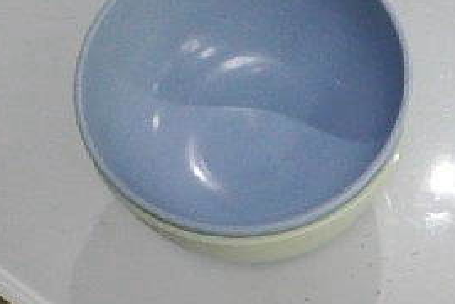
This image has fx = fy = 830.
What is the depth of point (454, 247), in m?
0.382
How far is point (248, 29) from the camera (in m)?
0.385
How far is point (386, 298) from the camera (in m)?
0.371
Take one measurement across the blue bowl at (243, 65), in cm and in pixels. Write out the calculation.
Real size ≈ 13.4 cm
Edges: (76, 86), (405, 86)
Size in the image = 405 - 76 = 329 px
